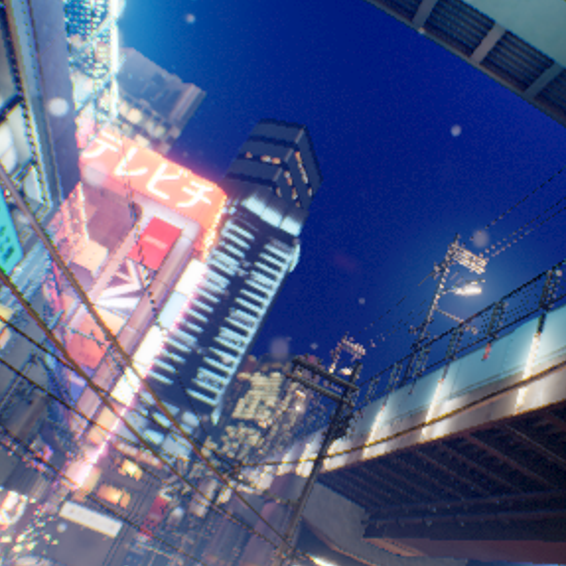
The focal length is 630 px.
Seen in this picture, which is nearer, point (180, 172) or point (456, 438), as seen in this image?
point (456, 438)

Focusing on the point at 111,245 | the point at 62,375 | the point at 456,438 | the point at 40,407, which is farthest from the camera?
the point at 111,245

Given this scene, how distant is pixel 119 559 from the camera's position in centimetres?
7034

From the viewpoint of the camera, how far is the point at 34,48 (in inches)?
551

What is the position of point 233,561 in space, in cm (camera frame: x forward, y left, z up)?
(4116, 268, -1769)

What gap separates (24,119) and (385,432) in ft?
46.4

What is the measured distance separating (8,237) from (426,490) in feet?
50.9

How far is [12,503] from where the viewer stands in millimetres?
39147

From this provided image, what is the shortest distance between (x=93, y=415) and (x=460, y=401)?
1577 inches

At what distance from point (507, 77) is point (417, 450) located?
1557 centimetres

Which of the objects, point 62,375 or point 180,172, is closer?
point 62,375

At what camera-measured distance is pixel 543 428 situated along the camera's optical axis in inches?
558

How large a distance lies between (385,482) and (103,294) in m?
34.4

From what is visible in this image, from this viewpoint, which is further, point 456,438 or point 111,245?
point 111,245

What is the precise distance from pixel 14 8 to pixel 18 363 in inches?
804

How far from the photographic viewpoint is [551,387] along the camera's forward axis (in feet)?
40.3

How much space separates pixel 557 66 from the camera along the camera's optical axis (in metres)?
22.6

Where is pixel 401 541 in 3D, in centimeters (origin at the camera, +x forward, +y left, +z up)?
(2577, -511, -1080)

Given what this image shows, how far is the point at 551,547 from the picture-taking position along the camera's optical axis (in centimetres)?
1617

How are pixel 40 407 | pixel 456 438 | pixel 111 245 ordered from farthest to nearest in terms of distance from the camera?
pixel 111 245
pixel 40 407
pixel 456 438

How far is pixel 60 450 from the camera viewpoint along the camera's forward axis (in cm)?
4406

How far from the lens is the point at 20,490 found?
32.7 metres

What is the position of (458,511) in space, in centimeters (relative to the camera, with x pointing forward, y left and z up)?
(2102, -619, -793)
